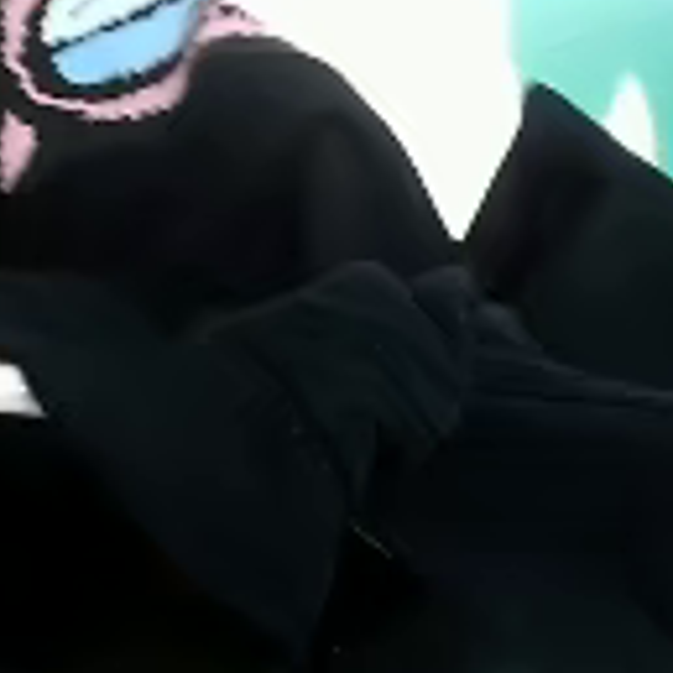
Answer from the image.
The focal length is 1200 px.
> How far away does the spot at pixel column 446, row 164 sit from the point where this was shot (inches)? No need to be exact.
16 inches.
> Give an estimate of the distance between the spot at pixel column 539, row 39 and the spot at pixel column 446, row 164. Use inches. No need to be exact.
2 inches.
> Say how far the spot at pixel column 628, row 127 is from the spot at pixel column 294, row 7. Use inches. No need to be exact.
5 inches.
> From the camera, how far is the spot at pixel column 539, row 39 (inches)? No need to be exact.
16 inches.
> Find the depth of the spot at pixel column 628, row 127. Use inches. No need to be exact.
16 inches.
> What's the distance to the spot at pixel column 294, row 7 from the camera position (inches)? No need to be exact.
16 inches.
